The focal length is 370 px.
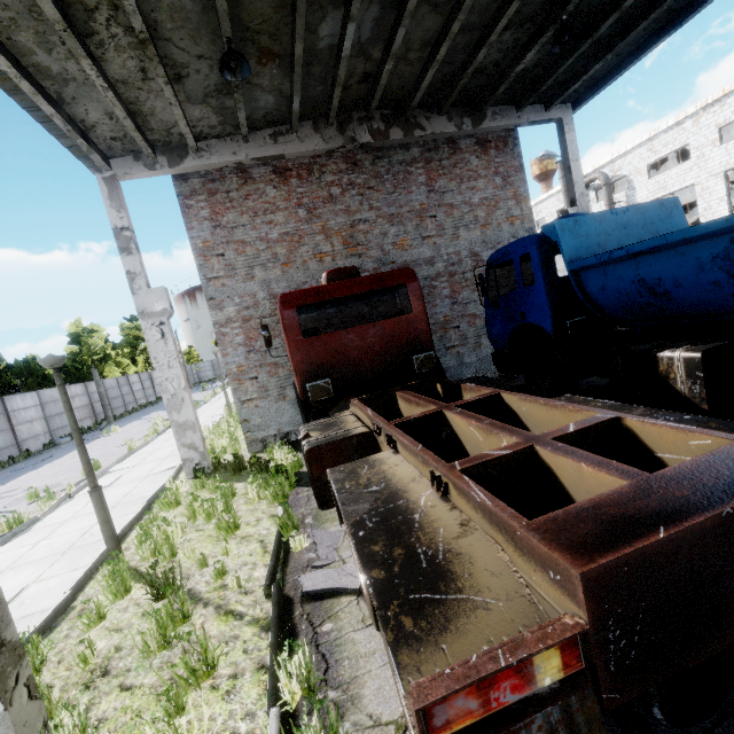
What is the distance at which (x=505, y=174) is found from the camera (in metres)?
11.8

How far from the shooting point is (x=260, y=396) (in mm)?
10500

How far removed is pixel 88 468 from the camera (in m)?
5.43

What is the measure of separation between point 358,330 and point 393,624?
5.76 m

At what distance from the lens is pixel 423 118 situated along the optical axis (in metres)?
10.4

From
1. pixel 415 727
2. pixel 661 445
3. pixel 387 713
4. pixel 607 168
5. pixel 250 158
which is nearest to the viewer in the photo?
pixel 415 727

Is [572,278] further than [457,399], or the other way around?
[572,278]

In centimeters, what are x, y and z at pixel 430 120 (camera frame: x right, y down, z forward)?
(181, -699, 1042)

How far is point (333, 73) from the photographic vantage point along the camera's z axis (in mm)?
8258

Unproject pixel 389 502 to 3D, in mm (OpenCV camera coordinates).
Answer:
(159, 968, 2613)

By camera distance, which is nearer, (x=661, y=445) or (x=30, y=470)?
(x=661, y=445)

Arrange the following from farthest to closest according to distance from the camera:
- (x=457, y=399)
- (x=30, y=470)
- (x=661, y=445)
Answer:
(x=30, y=470) > (x=457, y=399) > (x=661, y=445)

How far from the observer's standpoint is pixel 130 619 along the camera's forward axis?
14.2 ft

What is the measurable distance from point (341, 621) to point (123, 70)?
9237mm

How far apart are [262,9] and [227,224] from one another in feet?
16.0

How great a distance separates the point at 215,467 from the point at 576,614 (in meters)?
9.40

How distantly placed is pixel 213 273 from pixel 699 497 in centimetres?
1066

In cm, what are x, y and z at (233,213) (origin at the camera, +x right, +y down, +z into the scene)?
(-368, -421, 1010)

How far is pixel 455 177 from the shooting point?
11.5 metres

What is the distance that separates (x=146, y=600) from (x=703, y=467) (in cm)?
582

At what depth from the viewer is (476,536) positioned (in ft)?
6.59

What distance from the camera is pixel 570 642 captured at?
52.9 inches

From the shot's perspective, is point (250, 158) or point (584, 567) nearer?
point (584, 567)
